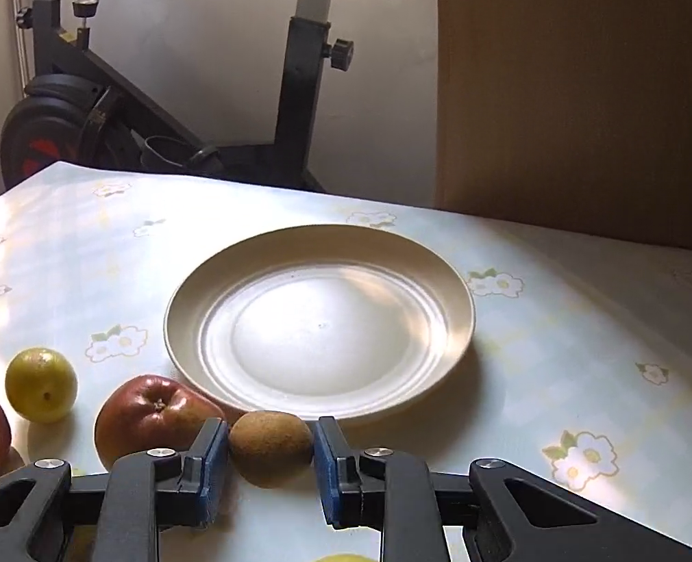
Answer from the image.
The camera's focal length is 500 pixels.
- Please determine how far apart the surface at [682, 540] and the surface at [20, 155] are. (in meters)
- 1.34 m
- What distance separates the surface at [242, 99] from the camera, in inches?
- 45 in
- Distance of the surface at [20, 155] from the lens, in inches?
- 40 in
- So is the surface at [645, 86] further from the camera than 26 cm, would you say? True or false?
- True
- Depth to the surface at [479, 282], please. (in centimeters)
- 38 cm
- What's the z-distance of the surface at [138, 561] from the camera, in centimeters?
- 6 cm
